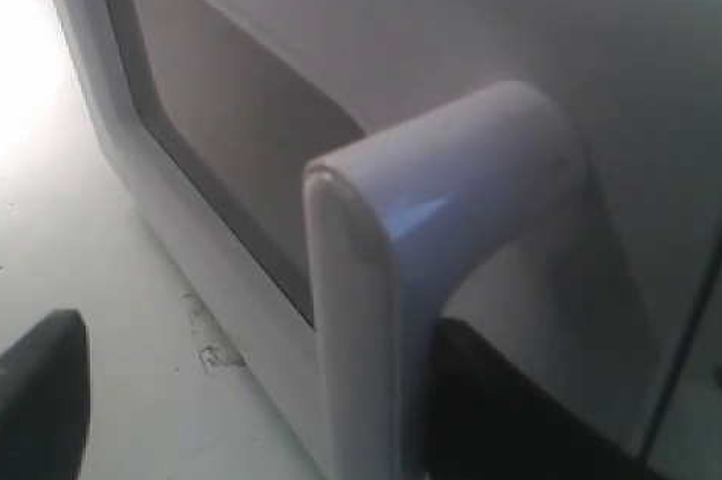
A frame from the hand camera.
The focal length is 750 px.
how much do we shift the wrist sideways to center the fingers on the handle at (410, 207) Right by 1.7cm
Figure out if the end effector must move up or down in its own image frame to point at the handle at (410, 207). Up
